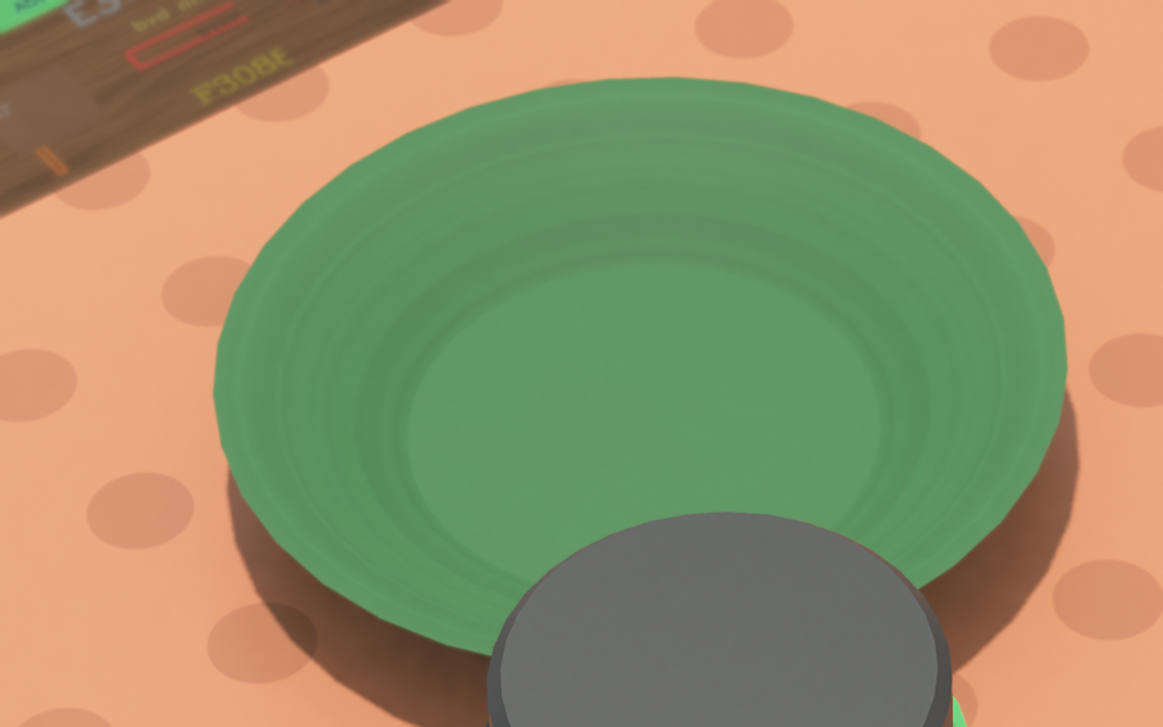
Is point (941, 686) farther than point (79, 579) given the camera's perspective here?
No

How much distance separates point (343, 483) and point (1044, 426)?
0.404ft

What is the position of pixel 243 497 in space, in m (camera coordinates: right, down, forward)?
(-0.058, 0.023, 0.927)

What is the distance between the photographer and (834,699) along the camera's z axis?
724 mm

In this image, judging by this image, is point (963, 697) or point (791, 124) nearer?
point (963, 697)

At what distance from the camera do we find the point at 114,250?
1006mm

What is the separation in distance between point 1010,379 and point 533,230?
0.100m

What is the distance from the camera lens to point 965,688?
3.000ft

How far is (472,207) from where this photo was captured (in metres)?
0.990

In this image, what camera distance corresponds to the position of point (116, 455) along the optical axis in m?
0.966

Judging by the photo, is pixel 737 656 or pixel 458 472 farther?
pixel 458 472

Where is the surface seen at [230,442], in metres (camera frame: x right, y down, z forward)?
(-0.061, 0.014, 0.937)

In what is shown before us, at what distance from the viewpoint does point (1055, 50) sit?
3.389 feet

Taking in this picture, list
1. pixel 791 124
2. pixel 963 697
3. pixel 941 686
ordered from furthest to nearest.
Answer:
pixel 791 124 > pixel 963 697 > pixel 941 686

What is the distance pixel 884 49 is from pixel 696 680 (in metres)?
0.328

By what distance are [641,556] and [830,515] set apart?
0.650 feet

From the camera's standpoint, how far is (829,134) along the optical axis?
3.246 feet

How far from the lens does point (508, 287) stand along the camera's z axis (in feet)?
3.233

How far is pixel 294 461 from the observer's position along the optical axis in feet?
3.084

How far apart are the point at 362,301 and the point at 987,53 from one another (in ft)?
0.462

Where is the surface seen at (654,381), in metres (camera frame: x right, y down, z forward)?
(0.013, 0.003, 0.967)

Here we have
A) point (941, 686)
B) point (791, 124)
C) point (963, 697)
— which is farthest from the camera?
point (791, 124)

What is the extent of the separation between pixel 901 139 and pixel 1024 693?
122 millimetres
